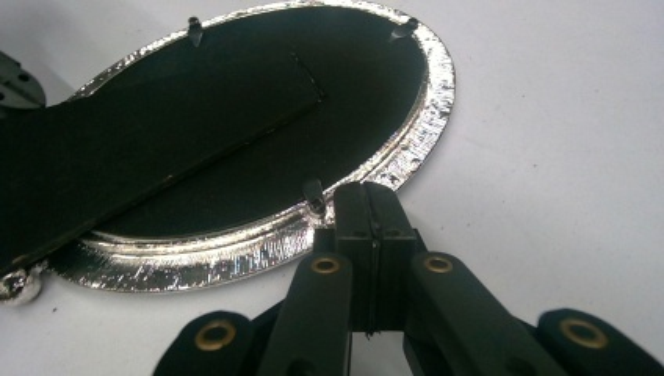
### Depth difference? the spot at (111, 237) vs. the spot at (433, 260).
3.7 cm

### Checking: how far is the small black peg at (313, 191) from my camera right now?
9.4 cm

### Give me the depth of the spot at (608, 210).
11.3 cm

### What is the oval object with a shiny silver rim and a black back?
It is an oval picture frame seen from behind.

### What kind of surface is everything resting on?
A plain white surface

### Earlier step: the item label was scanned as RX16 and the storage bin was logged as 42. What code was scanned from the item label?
The item label was scanned as RX16.

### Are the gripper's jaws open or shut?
Shut, or very nearly so

